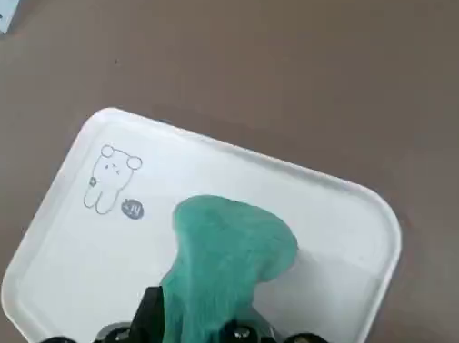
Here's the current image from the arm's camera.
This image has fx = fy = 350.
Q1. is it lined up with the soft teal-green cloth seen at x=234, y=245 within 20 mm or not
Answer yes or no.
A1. No.

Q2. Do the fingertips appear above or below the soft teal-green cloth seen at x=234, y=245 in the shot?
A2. The fingertips appear below the soft teal-green cloth seen at x=234, y=245 in the shot.

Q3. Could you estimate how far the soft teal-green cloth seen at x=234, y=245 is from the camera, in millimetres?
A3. It's 153 mm away.

